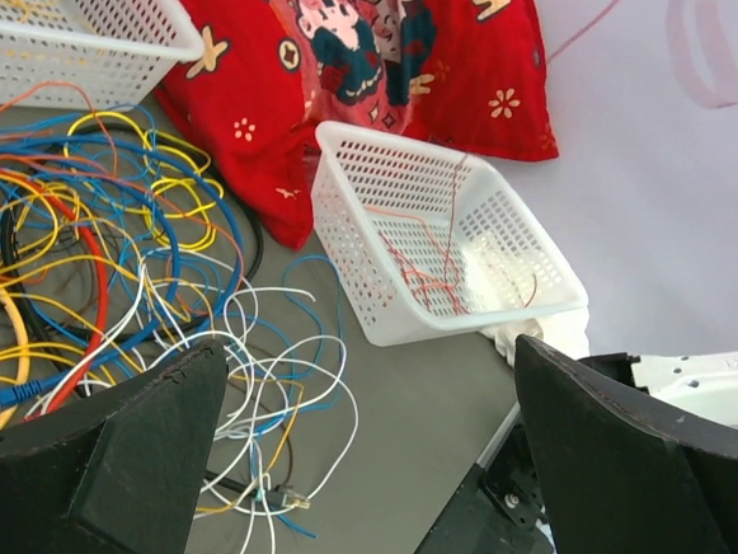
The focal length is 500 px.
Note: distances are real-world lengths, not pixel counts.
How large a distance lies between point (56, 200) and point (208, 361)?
1.058 ft

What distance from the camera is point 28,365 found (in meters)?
0.31

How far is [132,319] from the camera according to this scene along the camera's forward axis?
376 mm

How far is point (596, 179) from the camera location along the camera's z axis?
0.74 metres

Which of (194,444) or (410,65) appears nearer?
(194,444)

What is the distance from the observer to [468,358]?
60.6 cm

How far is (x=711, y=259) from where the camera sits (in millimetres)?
692

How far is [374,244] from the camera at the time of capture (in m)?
0.45

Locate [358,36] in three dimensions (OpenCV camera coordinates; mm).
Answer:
(-13, -305, 631)

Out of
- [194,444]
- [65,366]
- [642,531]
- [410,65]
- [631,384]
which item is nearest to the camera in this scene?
[642,531]

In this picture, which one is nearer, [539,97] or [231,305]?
[231,305]

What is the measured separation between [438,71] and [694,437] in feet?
2.32

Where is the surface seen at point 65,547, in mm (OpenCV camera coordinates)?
(-45, 40, 71)

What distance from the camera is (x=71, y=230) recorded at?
385 millimetres

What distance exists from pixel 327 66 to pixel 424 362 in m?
0.37

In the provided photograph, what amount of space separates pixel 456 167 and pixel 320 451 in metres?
0.45

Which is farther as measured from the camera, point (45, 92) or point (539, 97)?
point (539, 97)

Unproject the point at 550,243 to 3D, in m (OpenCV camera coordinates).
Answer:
(0.251, -0.047, 0.689)

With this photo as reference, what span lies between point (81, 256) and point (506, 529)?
441 mm

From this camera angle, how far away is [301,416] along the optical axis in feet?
1.36

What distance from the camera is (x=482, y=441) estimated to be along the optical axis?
53.0 centimetres

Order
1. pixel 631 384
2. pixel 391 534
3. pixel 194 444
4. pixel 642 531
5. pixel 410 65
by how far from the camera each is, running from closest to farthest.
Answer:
1. pixel 642 531
2. pixel 194 444
3. pixel 391 534
4. pixel 631 384
5. pixel 410 65

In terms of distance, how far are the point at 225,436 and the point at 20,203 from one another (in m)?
0.23
